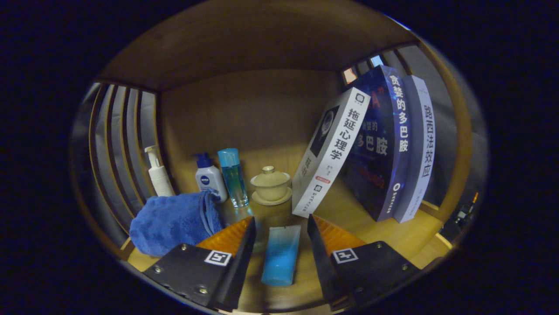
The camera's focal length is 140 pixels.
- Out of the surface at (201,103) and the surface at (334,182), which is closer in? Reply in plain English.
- The surface at (201,103) is nearer.
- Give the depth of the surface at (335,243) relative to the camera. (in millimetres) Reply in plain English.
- About 83 mm.
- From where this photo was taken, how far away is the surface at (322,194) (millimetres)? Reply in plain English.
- 212 mm from the camera.
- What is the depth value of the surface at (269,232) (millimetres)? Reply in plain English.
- Looks like 187 mm.
